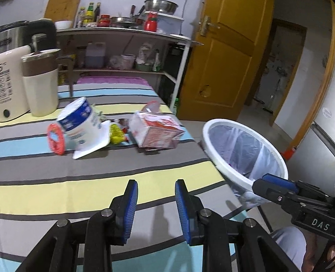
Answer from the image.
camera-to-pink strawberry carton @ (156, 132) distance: 21.3 centimetres.
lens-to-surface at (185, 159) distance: 24.3 centimetres.
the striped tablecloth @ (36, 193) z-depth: 12.1 centimetres.
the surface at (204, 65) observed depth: 114.8 centimetres.
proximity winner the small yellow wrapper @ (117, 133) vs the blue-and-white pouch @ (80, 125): The blue-and-white pouch.
